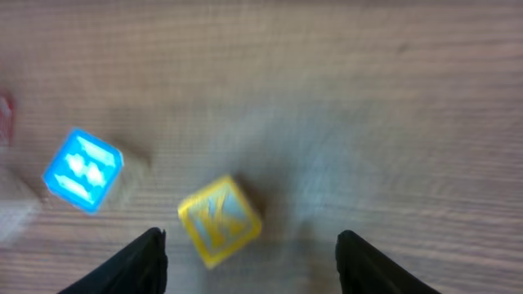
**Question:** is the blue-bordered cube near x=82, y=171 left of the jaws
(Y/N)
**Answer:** Y

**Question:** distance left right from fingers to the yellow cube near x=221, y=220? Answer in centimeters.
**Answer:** Left 1.8 cm

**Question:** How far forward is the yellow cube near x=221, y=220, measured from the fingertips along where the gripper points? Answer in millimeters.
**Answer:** 30 mm

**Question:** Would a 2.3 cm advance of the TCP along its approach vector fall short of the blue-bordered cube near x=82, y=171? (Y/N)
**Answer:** Y

